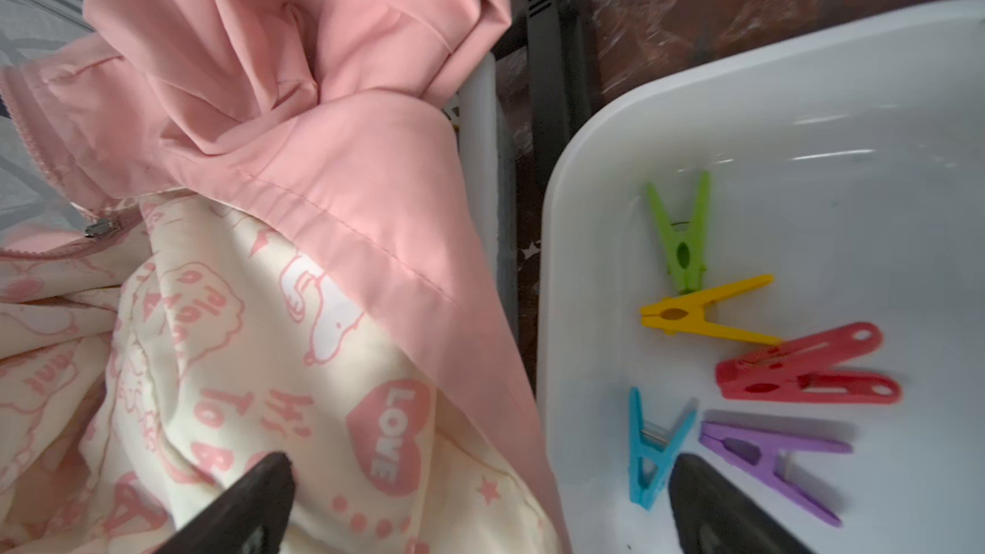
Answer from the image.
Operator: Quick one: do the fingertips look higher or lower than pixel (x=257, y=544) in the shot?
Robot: Higher
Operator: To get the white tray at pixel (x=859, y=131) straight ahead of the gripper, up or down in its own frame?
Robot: Up
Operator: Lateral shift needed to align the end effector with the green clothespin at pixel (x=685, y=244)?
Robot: Right 10.0 cm
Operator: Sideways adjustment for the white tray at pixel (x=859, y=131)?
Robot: Right 14.9 cm
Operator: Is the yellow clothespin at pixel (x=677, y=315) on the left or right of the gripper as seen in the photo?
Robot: Right
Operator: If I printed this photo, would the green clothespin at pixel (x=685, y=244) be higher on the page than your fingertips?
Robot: Yes
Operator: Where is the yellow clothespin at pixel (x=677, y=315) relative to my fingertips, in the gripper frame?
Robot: Right 9.5 cm, down 2.1 cm, forward 8.9 cm
